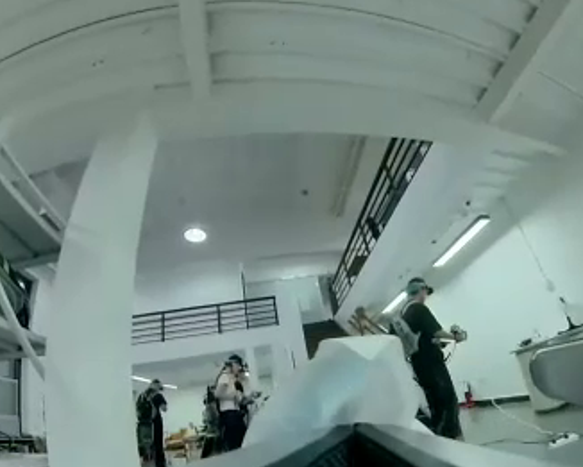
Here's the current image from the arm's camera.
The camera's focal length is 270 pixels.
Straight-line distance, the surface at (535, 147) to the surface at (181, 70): 3.03 metres.
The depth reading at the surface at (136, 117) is 1.53 metres.
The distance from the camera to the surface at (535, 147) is 2.04 metres.
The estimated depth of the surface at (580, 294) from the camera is 1.75 metres.
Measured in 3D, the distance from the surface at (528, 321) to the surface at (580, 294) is 0.80 metres.
